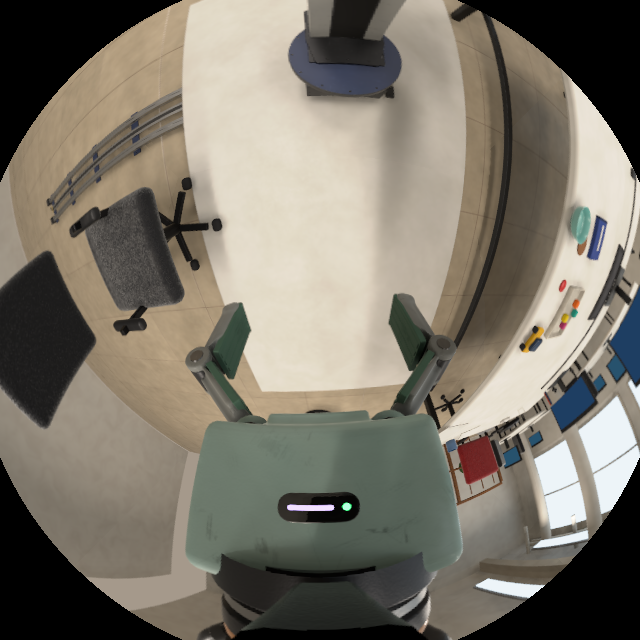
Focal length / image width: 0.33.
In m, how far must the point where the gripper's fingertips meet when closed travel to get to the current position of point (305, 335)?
1.315

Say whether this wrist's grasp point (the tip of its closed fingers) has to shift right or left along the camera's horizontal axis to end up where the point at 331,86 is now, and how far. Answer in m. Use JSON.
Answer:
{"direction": "right", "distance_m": 0.043}

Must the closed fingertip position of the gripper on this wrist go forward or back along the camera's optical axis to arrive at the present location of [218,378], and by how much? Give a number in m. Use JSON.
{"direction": "back", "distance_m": 0.054}

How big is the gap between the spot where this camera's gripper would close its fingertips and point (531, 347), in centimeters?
89.4

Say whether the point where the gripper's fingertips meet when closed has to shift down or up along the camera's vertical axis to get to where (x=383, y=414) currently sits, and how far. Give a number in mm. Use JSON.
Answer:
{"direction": "down", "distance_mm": 39}

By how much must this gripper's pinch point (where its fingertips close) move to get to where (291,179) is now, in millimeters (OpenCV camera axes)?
(-132, -649, 684)

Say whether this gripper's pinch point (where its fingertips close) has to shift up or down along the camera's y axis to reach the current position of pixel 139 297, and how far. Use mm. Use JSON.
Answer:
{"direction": "up", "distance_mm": 88}

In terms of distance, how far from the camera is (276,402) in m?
2.141

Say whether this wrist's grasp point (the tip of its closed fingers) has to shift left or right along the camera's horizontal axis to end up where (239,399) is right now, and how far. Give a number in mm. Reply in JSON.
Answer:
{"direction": "left", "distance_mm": 31}

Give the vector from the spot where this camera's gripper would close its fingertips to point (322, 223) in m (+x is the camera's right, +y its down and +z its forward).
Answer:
(0.013, -0.474, 0.831)

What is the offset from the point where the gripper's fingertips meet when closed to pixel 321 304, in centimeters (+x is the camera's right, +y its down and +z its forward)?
(1.0, -8.9, 114.5)

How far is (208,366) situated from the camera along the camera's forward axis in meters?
0.088

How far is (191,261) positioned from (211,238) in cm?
18.6

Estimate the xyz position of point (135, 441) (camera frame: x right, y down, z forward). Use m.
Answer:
(-4.041, 2.661, 2.759)

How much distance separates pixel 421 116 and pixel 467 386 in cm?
282.3

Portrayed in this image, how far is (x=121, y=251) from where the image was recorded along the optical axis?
505 mm

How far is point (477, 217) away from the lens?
3.034 feet

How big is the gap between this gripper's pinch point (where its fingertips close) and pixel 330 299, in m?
1.130

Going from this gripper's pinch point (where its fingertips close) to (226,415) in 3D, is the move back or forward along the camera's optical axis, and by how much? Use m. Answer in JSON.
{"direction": "back", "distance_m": 0.061}

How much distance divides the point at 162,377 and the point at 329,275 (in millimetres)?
2261
